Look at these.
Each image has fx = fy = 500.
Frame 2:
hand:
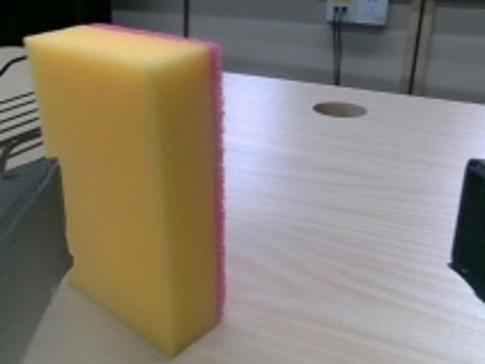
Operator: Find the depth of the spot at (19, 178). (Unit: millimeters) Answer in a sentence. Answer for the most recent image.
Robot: I'd estimate 88 mm.
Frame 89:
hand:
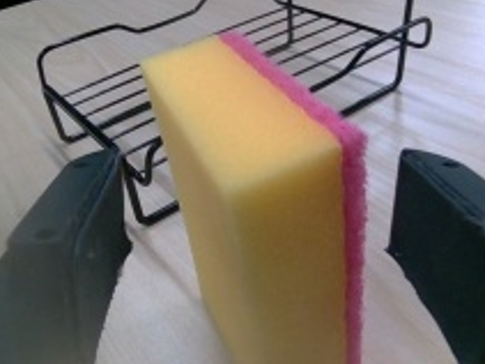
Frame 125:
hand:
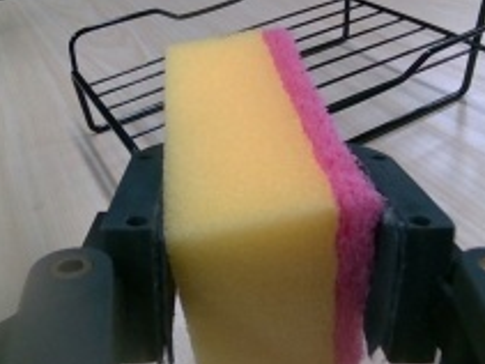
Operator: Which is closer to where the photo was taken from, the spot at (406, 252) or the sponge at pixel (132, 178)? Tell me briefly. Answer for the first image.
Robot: The sponge at pixel (132, 178), it seems.
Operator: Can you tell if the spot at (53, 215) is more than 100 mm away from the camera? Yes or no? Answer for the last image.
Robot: Yes.
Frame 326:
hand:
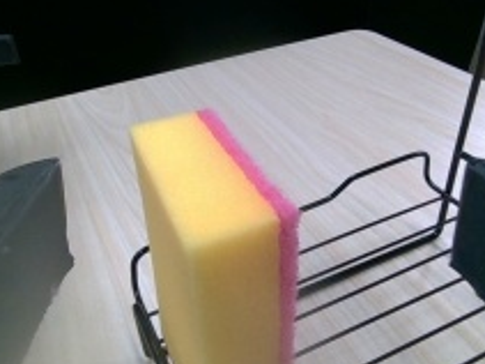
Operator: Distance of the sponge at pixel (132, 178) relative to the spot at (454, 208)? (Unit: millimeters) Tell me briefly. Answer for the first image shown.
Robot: About 210 mm, straight-line.
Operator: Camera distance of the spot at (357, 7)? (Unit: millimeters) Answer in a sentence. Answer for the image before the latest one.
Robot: The spot at (357, 7) sits about 409 mm away.
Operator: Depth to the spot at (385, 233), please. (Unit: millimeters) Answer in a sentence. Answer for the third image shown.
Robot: Its depth is about 76 mm.
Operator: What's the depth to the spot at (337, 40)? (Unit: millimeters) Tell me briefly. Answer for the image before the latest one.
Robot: 359 mm from the camera.
